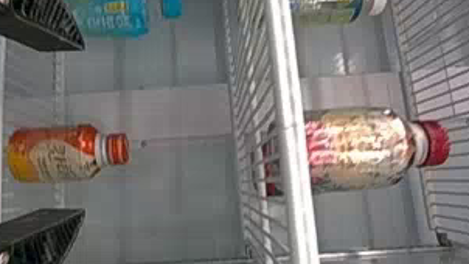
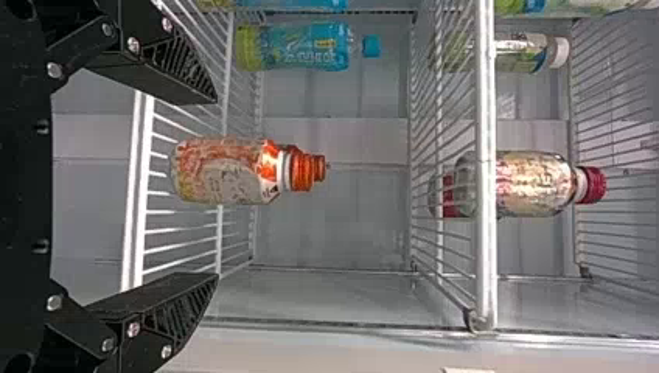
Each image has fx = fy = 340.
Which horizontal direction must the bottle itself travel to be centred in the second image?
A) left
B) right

B

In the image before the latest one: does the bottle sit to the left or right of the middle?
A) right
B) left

B

